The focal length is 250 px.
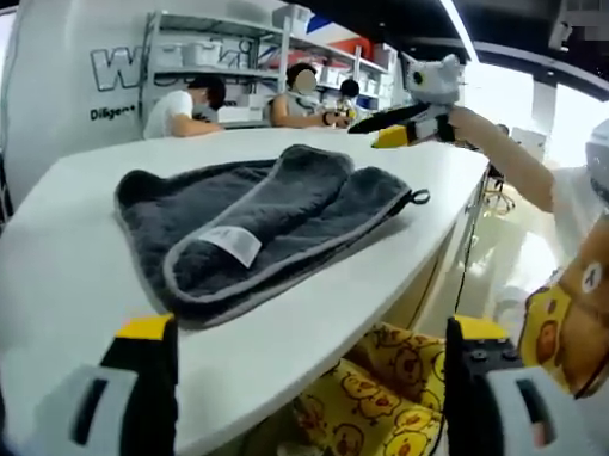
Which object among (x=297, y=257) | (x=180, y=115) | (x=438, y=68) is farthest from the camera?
(x=180, y=115)

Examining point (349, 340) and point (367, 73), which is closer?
point (349, 340)

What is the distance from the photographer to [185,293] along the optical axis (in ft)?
0.544

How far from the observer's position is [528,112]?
3.864 m

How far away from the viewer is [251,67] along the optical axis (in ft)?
10.156

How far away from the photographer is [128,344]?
74mm

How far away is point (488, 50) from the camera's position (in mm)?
3602

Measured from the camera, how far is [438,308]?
1.296 meters

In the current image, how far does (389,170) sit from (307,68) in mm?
1721

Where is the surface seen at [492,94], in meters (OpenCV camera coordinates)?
(4.743, -3.295, 4.367)

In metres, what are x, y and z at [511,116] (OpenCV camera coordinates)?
(5.164, -2.693, 4.218)

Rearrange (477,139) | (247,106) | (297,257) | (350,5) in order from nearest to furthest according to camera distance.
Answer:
1. (297,257)
2. (477,139)
3. (247,106)
4. (350,5)

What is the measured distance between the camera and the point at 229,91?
9.921ft

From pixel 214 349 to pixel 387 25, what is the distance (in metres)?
6.116

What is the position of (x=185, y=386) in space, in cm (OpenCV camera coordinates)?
(-7.3, 9.6, 11.7)

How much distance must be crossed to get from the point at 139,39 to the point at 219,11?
115.8 cm

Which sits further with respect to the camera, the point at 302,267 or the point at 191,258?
the point at 302,267

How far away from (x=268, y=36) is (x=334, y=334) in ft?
12.358

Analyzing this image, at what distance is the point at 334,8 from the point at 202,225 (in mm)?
4948

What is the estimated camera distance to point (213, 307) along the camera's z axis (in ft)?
0.555

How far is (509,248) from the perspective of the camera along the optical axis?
1.899 metres

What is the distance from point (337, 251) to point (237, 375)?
160 millimetres

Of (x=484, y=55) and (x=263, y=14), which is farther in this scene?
(x=484, y=55)
